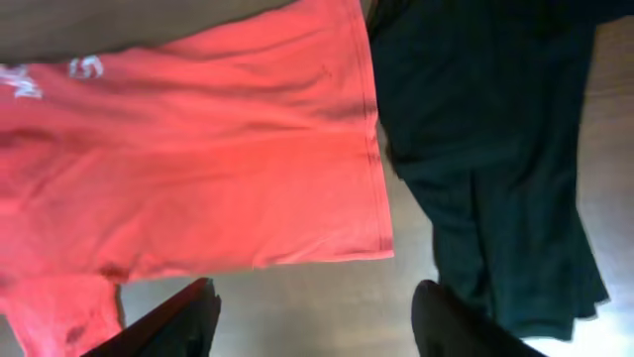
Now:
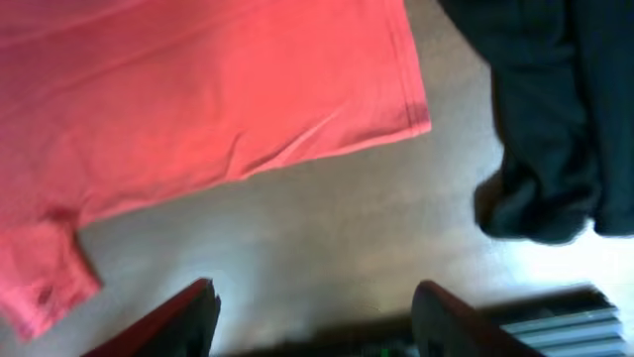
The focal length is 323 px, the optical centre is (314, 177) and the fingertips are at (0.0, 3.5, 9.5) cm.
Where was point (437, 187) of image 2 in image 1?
[395, 293]
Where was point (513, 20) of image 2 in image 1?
[444, 201]
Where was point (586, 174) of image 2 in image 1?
[485, 298]
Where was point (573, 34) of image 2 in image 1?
[476, 215]
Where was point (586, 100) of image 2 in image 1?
[484, 255]
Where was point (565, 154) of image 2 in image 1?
[473, 284]
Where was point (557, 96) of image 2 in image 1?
[468, 249]
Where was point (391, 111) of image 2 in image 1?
[369, 239]
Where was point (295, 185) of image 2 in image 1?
[299, 278]
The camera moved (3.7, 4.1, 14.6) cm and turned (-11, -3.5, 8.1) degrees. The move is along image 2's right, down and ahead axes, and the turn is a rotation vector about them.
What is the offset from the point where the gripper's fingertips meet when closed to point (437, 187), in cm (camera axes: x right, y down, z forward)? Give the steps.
In image 1: (395, 293)
Lens distortion: small
Without the rotation = (395, 293) rotated by (11, 3.5, -8.1) degrees = (423, 215)
Shift in y = 215 - 187 = 28 px
Pixels from centre = 215 - 177 = 38 px
Depth = (focal length * move down - pixels from centre * move ahead) / shift = (323 * 4.1 - 38 * 14.6) / 28 = (1324.3 - 554.8) / 28 = 769.5 / 28 = 27.5 cm
Right of the camera = (x - centre x) * depth / focal length = (437 - 314) * 27.5 / 323 = 10.5 cm
Down from the camera = (y - centre y) * depth / focal length = (187 - 177) * 27.5 / 323 = 0.9 cm
From the fingertips = (right, down, depth) - fingertips = (10.5, 0.9, 27.5) - (0.0, 3.5, 9.5) = (10.5, -2.6, 18.0) cm
Would the fingertips close on that exact spot? no
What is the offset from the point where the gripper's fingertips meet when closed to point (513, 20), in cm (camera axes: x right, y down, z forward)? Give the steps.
In image 1: (444, 201)
Lens distortion: small
Without the rotation = (444, 201) rotated by (11, 3.5, -8.1) degrees = (467, 118)
Shift in y = 118 - 20 = 98 px
Pixels from centre = 118 - 177 = -59 px
Depth = (focal length * move down - pixels from centre * move ahead) / shift = (323 * 4.1 - (-59) * 14.6) / 98 = (1324.3 - (-861.4)) / 98 = 2185.7 / 98 = 22.3 cm
Right of the camera ≈ 14.0 cm
Down from the camera ≈ -11.0 cm
From the fingertips = (right, down, depth) - fingertips = (14.0, -11.0, 22.3) - (0.0, 3.5, 9.5) = (14.0, -14.5, 12.8) cm
Would the fingertips close on that exact spot? no
